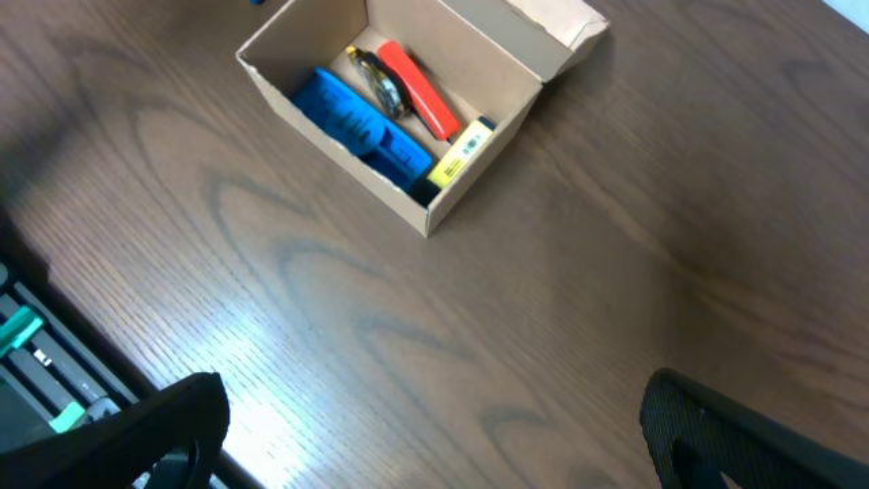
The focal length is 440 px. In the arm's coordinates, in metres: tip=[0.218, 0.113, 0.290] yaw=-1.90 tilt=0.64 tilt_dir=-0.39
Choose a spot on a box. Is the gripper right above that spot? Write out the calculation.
Box: at (490, 46)
Going straight down, the gripper lands at: (417, 352)
Error right in the image ≈ 0.054 m
Error up in the image ≈ 0.232 m
Image right, in the arm's axes = (cos(yaw), sin(yaw)) = (cos(-1.90), sin(-1.90)) = (-0.323, -0.946)
Image up, in the arm's axes = (-sin(yaw), cos(yaw)) = (0.946, -0.323)
Move = error right · image right + error up · image up = 0.054 · (-0.323, -0.946) + 0.232 · (0.946, -0.323) = (0.202, -0.126) m
Goal = tip + move = (0.218, 0.113) + (0.202, -0.126) = (0.420, -0.013) m
Length of the move = √(0.202² + (-0.126)²) = 0.238 m
Lined up (within 0.02 m)? 0.238 ≥ 0.02, so no
